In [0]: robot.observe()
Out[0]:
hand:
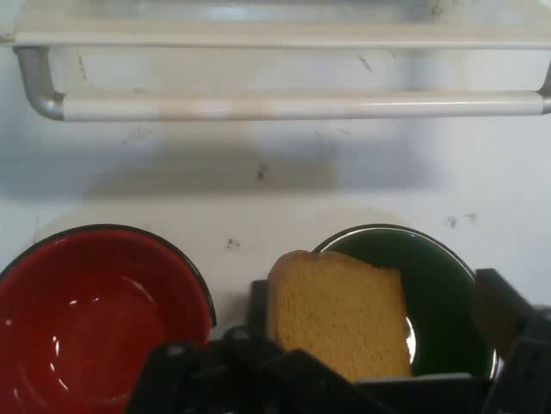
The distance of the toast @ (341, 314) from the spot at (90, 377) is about 19.2cm.
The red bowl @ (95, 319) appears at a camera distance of 40.0cm.
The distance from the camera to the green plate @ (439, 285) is 40.9cm.
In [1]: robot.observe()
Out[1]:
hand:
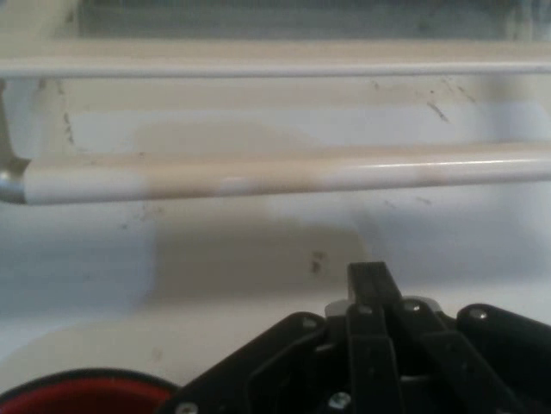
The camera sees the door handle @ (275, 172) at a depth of 21.3cm.
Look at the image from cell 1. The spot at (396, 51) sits 21.7cm from the camera.
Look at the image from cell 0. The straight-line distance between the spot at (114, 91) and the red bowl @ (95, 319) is 20.9cm.
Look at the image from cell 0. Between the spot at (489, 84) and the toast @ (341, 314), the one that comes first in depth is the toast @ (341, 314).
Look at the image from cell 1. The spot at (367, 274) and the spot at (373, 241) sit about 18.5cm from each other.
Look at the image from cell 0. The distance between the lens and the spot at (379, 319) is 35.9cm.
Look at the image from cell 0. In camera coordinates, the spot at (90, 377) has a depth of 38.6cm.
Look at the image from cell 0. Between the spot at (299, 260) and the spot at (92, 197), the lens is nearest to the spot at (299, 260).
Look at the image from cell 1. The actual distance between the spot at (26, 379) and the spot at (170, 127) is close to 18.5cm.
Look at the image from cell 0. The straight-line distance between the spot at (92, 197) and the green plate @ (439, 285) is 29.3cm.
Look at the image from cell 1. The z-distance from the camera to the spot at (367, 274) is 16.3cm.
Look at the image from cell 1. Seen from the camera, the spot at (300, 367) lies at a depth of 12.6cm.
